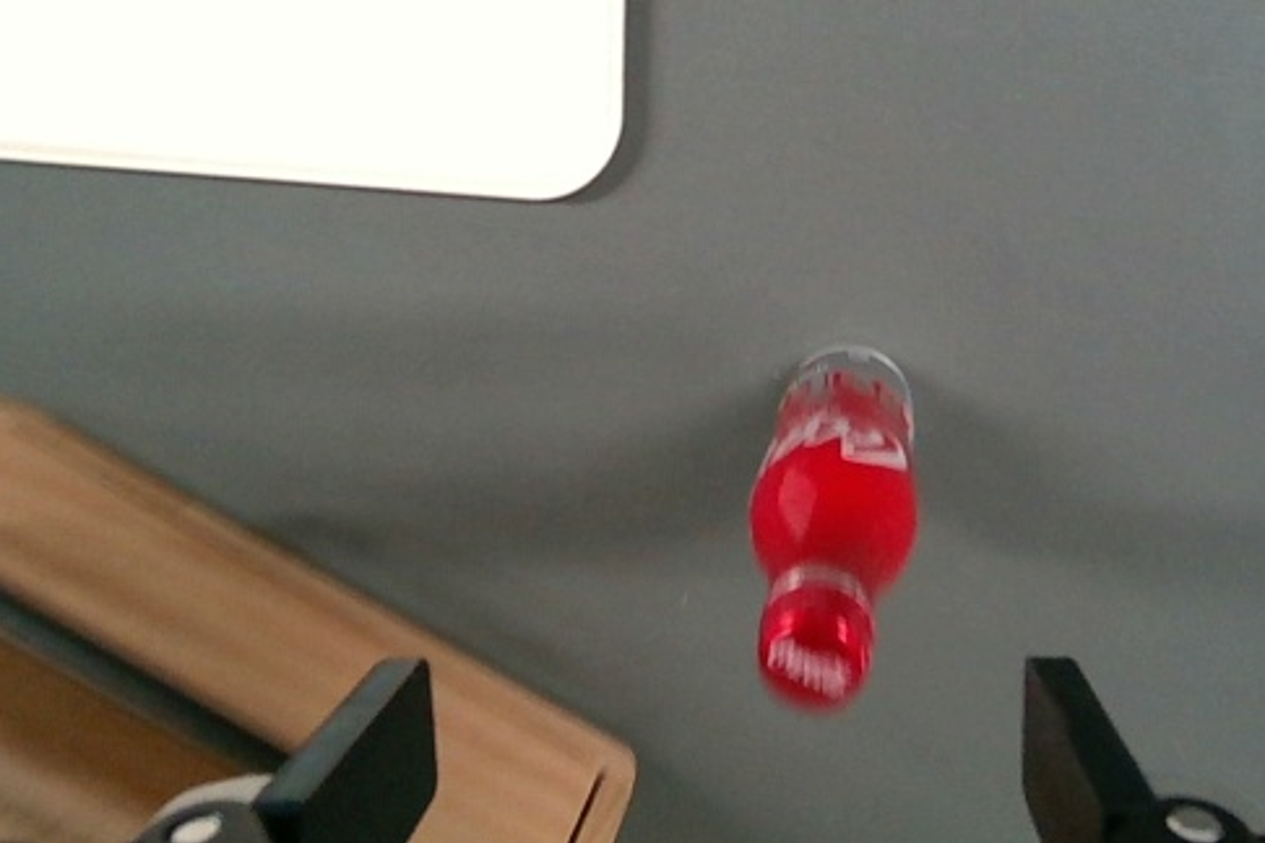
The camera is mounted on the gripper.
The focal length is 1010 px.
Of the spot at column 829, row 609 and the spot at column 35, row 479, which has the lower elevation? The spot at column 35, row 479
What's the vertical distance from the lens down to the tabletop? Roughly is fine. 389 mm
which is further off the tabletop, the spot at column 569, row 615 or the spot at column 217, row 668 The spot at column 217, row 668
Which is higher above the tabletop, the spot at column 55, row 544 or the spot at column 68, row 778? The spot at column 68, row 778
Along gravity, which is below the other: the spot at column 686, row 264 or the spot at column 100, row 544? The spot at column 686, row 264
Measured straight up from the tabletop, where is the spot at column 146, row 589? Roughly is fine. 57 mm
